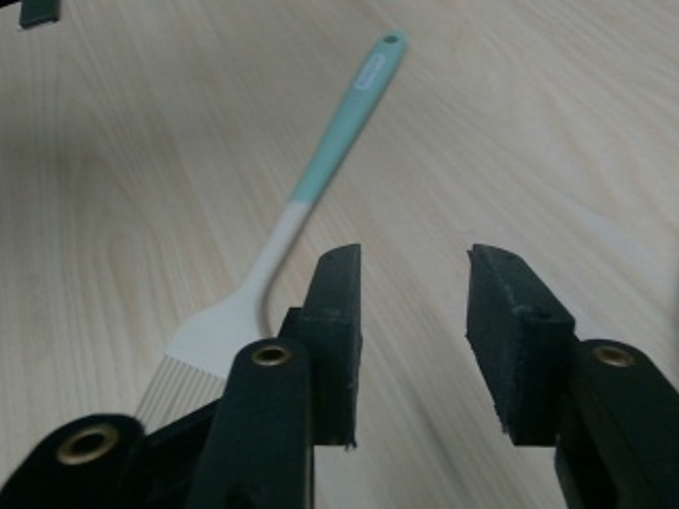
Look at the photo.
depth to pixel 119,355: 163mm
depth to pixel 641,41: 197mm
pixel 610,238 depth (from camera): 153mm
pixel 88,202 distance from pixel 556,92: 204mm
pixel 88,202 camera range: 201mm
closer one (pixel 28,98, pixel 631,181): pixel 631,181
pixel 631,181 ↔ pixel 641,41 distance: 82mm
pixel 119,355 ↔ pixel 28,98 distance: 160mm
